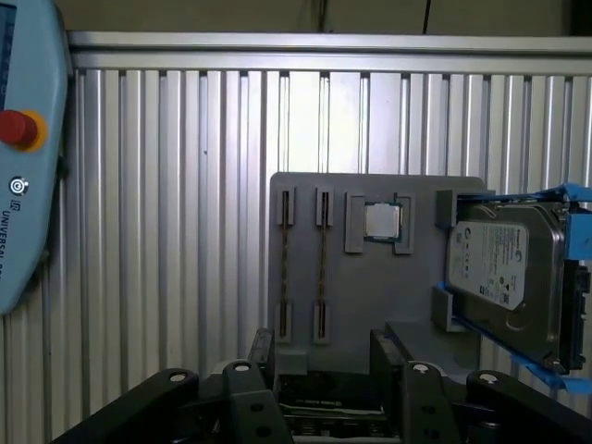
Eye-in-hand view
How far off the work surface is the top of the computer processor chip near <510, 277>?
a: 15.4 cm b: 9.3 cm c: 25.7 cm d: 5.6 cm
a

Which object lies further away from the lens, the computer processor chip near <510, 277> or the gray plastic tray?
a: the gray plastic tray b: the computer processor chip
a

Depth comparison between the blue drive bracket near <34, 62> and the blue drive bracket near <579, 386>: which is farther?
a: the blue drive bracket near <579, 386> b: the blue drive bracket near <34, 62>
b

